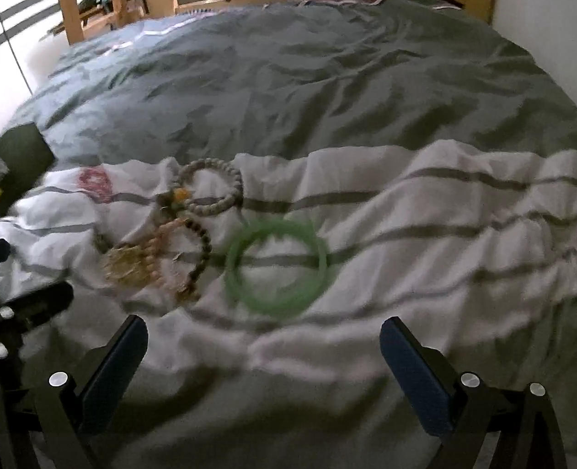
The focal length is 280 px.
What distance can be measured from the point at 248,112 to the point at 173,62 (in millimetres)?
229

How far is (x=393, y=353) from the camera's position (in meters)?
0.099

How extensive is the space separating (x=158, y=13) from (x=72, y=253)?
1.000 meters

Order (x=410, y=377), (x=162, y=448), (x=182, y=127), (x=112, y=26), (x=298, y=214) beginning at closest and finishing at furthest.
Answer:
(x=410, y=377) → (x=162, y=448) → (x=298, y=214) → (x=182, y=127) → (x=112, y=26)

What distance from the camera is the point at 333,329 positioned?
16.9 cm

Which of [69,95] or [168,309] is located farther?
[69,95]

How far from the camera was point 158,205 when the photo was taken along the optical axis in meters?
0.238

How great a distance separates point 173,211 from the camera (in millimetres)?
239

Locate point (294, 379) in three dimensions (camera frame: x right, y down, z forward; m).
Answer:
(0.005, 0.083, 0.147)

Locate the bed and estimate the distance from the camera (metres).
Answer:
[311,84], 0.301 metres

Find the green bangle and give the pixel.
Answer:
(277, 266)

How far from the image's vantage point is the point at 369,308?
17.2cm

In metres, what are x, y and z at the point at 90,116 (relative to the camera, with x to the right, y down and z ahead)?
(-0.279, -0.173, 0.305)

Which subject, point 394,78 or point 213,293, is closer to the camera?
point 213,293

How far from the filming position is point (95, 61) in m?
0.461

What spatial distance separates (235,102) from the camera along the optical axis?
1.009 feet

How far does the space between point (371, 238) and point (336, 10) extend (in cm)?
52.6

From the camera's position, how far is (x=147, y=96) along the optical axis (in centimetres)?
34.2

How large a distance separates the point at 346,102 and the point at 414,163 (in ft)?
0.332
